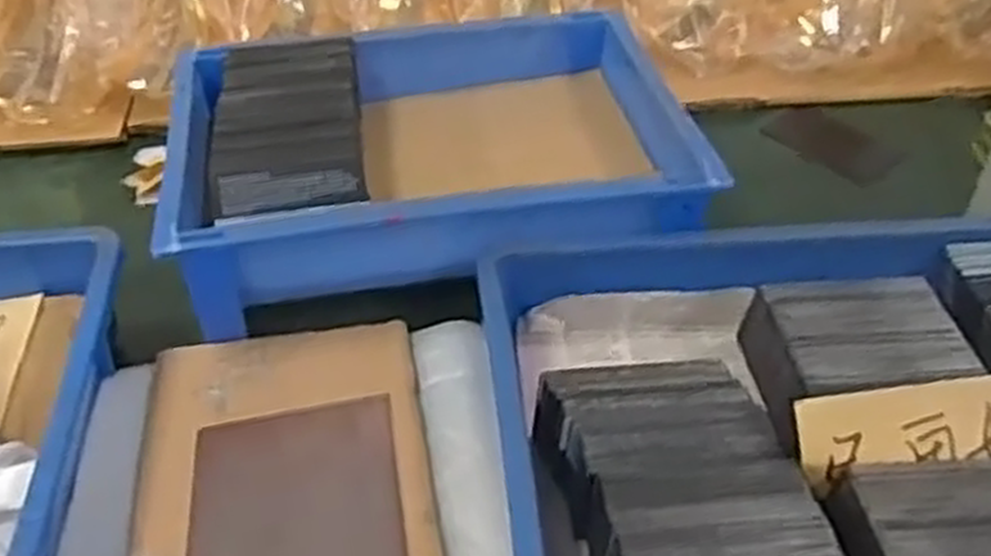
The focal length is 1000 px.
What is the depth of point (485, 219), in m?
0.579
